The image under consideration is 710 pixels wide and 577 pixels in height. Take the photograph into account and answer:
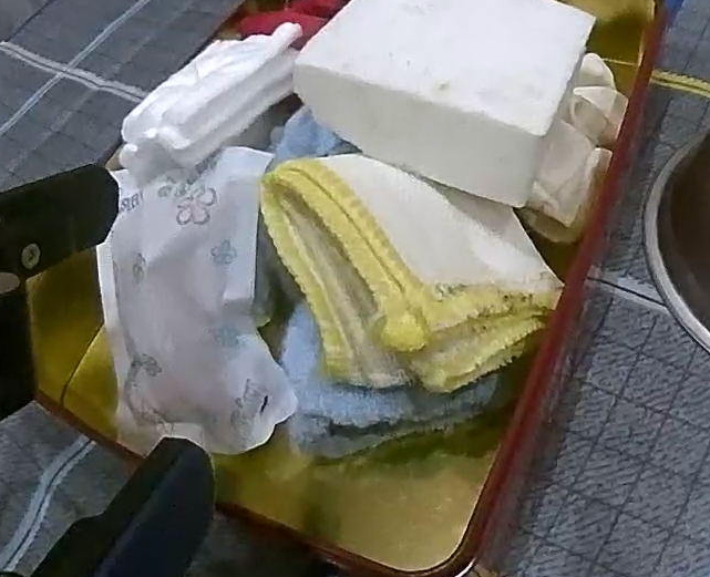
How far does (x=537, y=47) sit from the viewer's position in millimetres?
177

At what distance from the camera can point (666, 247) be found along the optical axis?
21.9cm

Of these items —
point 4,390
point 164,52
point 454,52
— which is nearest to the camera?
point 4,390

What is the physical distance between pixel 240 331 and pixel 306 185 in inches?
2.25

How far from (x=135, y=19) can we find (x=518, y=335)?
34.8 centimetres

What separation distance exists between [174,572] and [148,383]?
0.13 metres

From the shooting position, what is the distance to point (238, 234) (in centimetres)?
19.7

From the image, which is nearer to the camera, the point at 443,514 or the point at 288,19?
the point at 443,514

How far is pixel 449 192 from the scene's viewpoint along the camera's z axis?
0.606 ft

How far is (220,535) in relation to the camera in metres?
0.21

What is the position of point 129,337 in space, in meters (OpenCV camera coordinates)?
(-0.075, 0.016, 0.216)

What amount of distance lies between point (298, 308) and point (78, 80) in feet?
0.88

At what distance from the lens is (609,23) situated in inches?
10.12

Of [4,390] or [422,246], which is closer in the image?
[4,390]

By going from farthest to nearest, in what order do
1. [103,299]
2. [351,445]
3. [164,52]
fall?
[164,52] > [103,299] > [351,445]

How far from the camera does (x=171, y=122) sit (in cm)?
19.3

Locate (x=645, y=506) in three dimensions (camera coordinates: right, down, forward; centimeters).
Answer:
(8.2, 6.5, 17.8)

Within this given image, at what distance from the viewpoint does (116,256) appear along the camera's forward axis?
218 millimetres

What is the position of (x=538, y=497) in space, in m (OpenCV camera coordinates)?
(0.052, 0.063, 0.190)

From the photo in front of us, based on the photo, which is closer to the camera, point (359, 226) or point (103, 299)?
point (359, 226)

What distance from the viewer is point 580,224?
7.74 inches

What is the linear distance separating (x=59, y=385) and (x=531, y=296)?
18.2cm

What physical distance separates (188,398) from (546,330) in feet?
0.36
